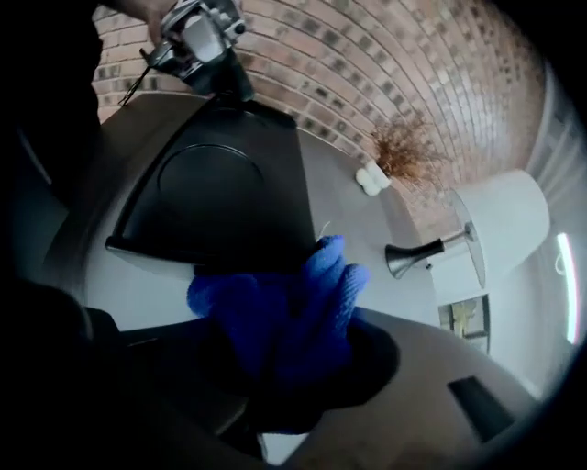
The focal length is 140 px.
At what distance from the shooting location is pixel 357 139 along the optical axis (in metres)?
0.514

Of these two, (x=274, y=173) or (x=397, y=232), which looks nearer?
(x=274, y=173)

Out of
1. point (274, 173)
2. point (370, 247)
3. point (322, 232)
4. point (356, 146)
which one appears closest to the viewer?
point (274, 173)

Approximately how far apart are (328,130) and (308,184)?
40.2 cm

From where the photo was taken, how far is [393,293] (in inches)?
10.58

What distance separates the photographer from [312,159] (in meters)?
0.322

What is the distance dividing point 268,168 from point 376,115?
0.610m

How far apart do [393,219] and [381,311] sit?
35.5cm

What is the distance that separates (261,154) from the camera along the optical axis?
0.132m

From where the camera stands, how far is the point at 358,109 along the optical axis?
0.395 meters

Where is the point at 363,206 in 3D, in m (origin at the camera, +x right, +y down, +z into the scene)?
(0.190, -0.073, 0.353)

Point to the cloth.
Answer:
(284, 312)

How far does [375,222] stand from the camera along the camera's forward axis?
35.1cm

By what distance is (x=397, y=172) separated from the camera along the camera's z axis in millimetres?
302

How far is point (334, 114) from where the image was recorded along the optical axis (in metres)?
0.419

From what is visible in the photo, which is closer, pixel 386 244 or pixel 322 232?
pixel 322 232

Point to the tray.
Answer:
(220, 183)

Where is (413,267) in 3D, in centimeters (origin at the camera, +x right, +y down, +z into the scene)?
(41.4, 12.2, 38.7)

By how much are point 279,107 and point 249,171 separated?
0.479m
